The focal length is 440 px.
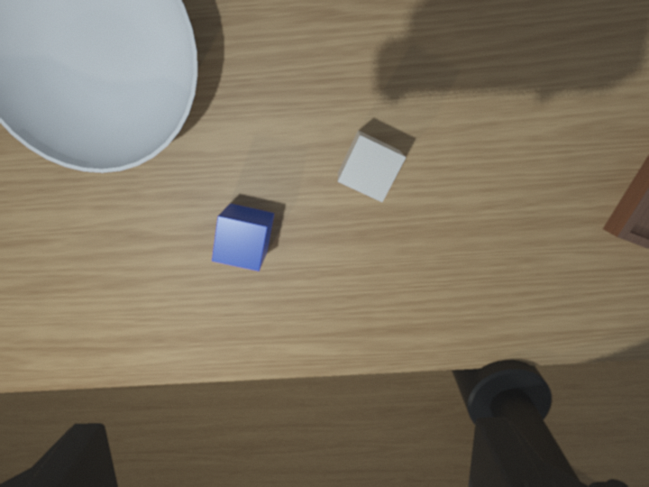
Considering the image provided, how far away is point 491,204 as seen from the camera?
1.364 feet

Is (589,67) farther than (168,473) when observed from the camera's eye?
No

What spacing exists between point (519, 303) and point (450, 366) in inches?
3.99

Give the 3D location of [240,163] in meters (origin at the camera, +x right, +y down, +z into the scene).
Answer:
(-0.079, -0.075, 0.410)

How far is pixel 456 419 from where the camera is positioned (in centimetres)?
162.6

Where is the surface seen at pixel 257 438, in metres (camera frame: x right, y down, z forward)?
(-0.260, 0.757, 1.689)

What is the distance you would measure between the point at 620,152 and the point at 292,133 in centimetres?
29.9

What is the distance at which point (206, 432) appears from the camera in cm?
168.7

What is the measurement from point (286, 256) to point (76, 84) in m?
0.24

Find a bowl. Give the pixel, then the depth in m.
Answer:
(95, 78), 0.385 m

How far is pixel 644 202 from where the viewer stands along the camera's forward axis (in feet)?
1.27

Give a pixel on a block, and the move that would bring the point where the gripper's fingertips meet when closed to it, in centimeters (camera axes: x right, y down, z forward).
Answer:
[242,236], offset (-6.4, -6.2, 27.4)

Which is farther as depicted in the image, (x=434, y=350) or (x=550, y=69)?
(x=434, y=350)

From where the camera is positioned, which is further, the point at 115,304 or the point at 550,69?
the point at 115,304

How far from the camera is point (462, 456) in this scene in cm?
168.5

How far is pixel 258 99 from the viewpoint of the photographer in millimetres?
390

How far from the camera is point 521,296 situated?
44.7cm

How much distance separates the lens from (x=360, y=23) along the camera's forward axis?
367mm

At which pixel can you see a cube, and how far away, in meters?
[370,166], 0.365 meters

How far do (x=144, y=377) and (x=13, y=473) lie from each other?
6.114 ft
